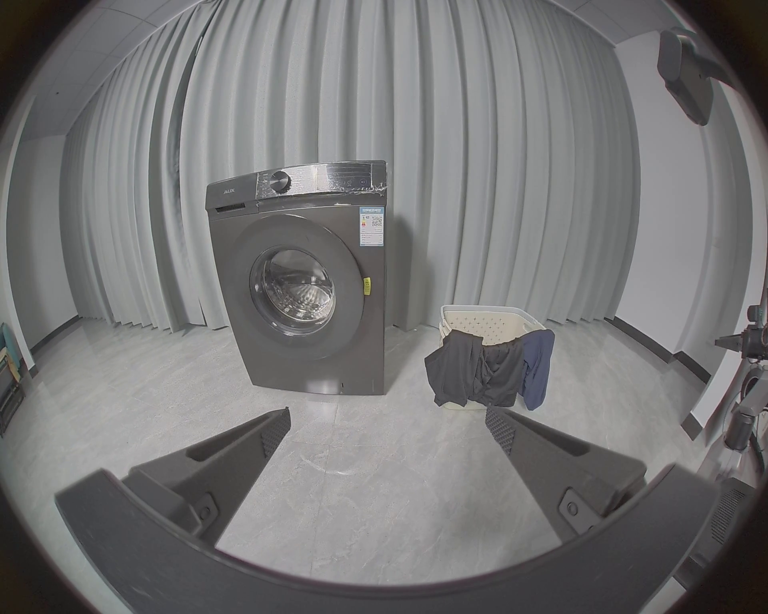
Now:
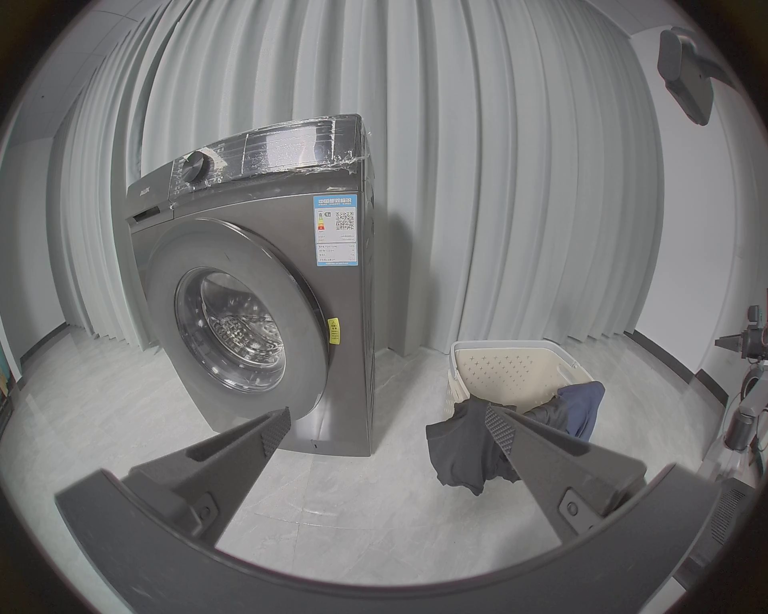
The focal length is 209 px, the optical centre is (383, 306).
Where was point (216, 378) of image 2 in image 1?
[276, 329]
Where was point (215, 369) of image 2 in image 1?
[274, 323]
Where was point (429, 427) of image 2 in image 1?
[426, 358]
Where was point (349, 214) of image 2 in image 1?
[379, 217]
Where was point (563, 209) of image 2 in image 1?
[536, 209]
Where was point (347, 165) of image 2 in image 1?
[379, 191]
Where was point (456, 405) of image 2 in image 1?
[444, 339]
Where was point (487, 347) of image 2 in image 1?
[468, 310]
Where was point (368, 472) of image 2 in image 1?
[382, 407]
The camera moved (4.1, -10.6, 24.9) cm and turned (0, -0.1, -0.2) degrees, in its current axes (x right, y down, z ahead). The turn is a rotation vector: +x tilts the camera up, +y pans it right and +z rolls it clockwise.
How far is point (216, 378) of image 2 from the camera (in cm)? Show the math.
Match in image 1: (276, 329)
Lens distortion: too large to triangulate
Depth by eye ≈ 41.8 cm
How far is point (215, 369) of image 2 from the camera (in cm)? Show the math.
Match in image 1: (274, 323)
Lens distortion: too large to triangulate
Depth by eye ≈ 42.6 cm
